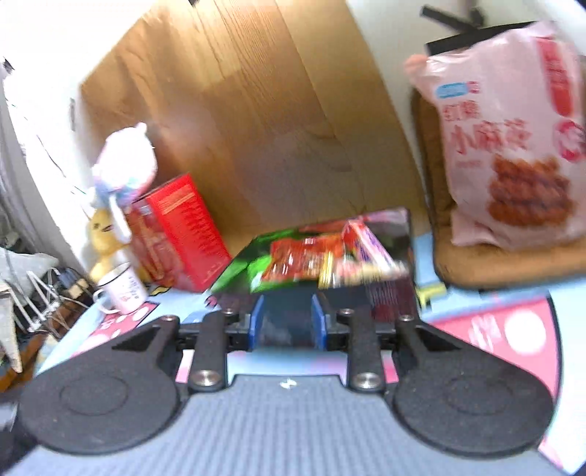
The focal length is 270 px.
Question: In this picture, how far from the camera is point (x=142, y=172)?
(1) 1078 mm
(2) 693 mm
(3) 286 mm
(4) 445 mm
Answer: 4

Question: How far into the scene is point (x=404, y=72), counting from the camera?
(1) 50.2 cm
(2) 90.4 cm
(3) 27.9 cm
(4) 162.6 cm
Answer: 3

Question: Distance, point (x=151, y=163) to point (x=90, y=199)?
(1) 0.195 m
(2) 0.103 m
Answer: 1

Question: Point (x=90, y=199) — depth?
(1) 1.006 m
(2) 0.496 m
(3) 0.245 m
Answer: 2

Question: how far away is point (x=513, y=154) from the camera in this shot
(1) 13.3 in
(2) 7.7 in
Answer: 2

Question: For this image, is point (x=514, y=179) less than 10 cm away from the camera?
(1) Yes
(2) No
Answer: 2

